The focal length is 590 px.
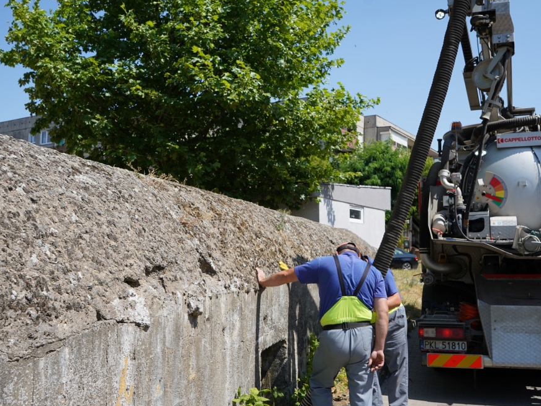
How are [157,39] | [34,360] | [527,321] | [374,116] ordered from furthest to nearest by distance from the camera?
[374,116] → [157,39] → [527,321] → [34,360]

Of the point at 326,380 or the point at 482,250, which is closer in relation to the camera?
the point at 326,380

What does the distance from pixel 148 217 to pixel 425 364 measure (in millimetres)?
4951

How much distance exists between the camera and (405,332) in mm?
6111

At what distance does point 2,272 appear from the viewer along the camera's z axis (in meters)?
2.38

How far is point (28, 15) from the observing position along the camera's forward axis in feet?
44.9

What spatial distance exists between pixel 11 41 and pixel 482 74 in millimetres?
10990

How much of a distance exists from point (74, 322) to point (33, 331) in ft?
0.86

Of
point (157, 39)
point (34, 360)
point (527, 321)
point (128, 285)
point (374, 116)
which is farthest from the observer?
point (374, 116)

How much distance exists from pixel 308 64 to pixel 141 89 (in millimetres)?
4194

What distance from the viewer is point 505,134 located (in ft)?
25.4

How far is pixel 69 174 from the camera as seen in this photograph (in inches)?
130

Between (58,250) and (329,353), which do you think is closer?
(58,250)

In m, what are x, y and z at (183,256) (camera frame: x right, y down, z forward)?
(-0.58, 0.36, 4.00)

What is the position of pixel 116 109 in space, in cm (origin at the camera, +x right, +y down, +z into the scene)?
(-356, -215, 1384)

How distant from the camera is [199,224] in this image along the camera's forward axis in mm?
4537

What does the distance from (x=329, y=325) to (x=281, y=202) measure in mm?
10634

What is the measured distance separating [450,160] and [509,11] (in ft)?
6.92

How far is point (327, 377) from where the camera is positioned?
4.80 m

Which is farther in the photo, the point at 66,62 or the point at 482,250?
the point at 66,62

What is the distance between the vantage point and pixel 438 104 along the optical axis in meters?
5.99

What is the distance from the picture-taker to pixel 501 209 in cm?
750

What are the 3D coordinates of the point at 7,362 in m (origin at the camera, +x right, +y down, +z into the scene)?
(-0.99, 0.60, 2.26)
